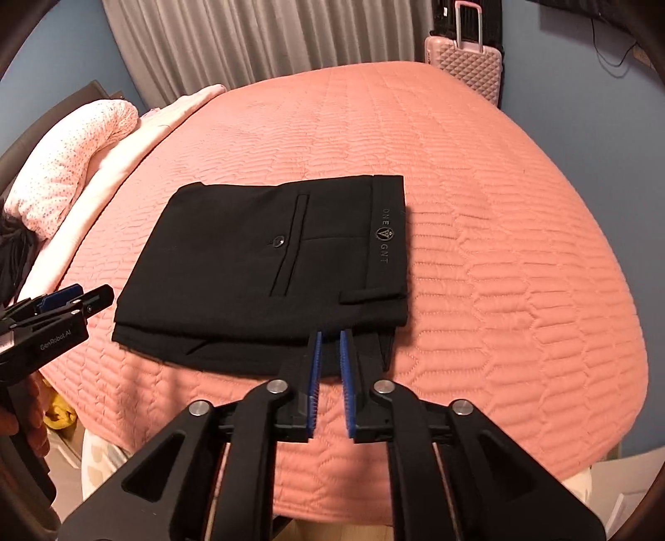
### From this vantage point, how far off is the pants located at column 270, row 266 (cm)? Just the number.
23.7

### How far from the camera would you say the spot at pixel column 527, row 195 is (cm)? Just the number.
29.0

### Estimate how far from the lens the spot at pixel column 475, row 228 is. Use cm. Just the number.
26.6

### Identify whichever of the spot at pixel column 548, row 329 and the spot at pixel column 231, row 85 lies farther from the camera.
spot at pixel column 231, row 85

### Determine whether the spot at pixel column 311, row 144 is located at a distance greater than 26 centimetres from the camera.
yes

